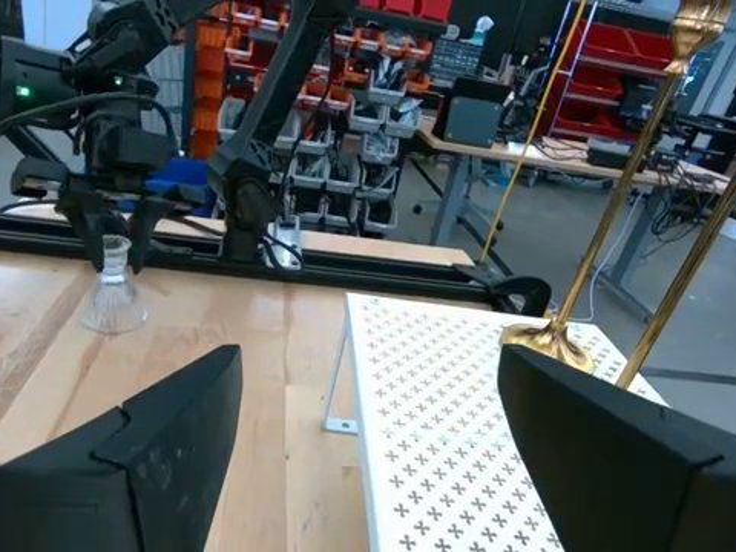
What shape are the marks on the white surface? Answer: Small crosses, like an X
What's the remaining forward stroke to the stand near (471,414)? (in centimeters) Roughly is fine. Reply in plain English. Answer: Estimated 15 centimeters.
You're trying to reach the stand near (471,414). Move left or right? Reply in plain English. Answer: Hmm, right.
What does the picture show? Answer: A black robot arm grips a clear glass vessel on a wooden table, with a white patterned platform, gold-coloured poles and workshop storage bins also in view.
